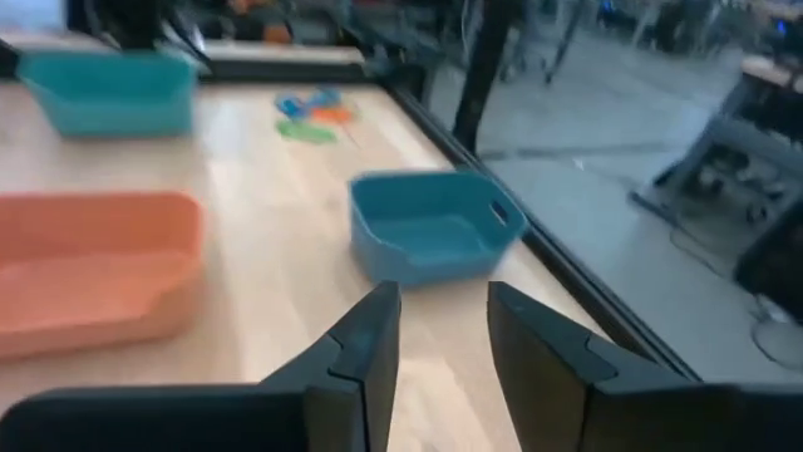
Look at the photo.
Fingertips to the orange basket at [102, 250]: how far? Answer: The gap is 31.9 centimetres.
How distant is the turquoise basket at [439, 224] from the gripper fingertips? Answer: The fingertips are 32.6 centimetres from the turquoise basket at [439, 224].
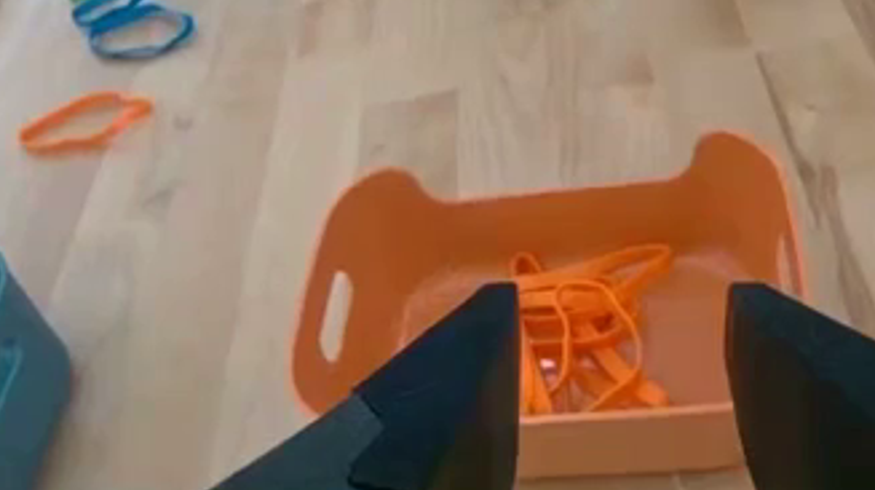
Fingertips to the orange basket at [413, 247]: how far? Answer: The gap is 22.2 centimetres.
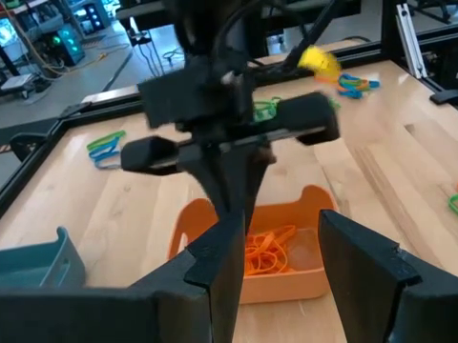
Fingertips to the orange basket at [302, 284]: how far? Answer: The gap is 16.3 centimetres.
